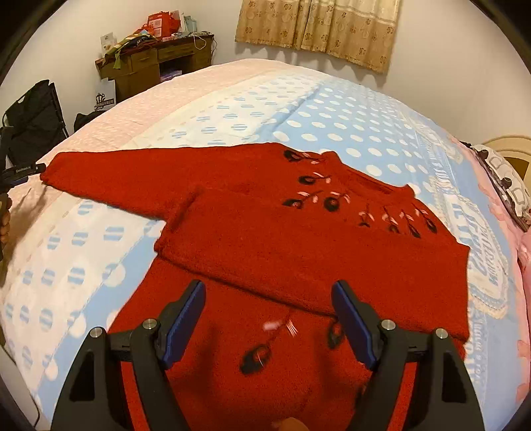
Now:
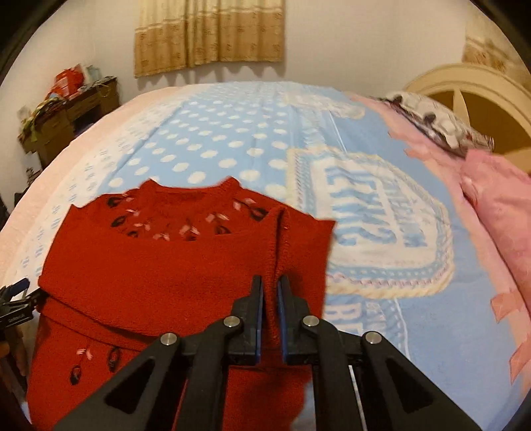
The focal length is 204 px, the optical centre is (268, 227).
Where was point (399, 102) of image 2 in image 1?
[484, 156]
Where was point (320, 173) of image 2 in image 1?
[449, 206]
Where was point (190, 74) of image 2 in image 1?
[293, 55]
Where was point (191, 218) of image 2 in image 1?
[386, 208]
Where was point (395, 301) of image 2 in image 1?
[483, 314]
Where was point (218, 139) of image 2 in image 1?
[374, 139]
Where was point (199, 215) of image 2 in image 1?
[391, 208]
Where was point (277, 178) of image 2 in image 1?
[431, 199]
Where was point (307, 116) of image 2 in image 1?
[429, 147]
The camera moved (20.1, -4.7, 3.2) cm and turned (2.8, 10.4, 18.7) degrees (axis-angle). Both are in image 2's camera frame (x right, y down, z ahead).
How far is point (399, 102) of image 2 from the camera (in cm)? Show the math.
Same point in image 1: (484, 156)
Lens distortion: too large to triangulate
Estimated depth ~ 73.1 cm
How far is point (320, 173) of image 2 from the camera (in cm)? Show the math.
Same point in image 1: (449, 206)
Lens distortion: too large to triangulate
Estimated depth ~ 32.2 cm
